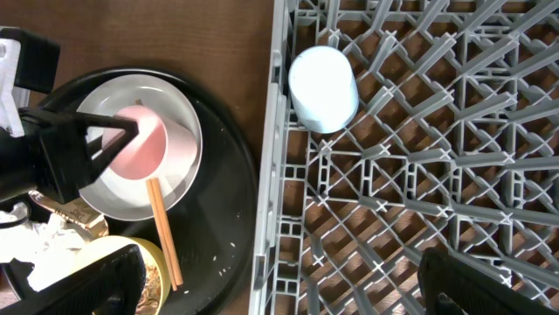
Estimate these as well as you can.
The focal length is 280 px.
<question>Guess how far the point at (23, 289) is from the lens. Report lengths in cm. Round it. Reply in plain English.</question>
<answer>Measured from the camera, the point at (23, 289) is 37 cm away.</answer>
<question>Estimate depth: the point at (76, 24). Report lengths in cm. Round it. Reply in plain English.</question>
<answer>Relative to the camera, the point at (76, 24) sits at a depth of 41 cm.</answer>
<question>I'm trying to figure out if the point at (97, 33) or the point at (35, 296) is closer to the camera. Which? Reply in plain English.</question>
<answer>Between the point at (97, 33) and the point at (35, 296), the lens is nearest to the point at (35, 296).</answer>
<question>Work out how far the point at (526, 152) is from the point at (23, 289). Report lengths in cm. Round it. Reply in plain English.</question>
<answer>The point at (23, 289) lies at a distance from the point at (526, 152) of about 63 cm.</answer>
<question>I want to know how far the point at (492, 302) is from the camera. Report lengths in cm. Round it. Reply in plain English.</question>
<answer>The distance between the lens and the point at (492, 302) is 6 cm.</answer>
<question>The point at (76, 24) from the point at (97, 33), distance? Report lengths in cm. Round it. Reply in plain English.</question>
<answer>From the point at (76, 24) to the point at (97, 33) it is 4 cm.</answer>
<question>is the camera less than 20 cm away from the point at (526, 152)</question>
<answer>no</answer>
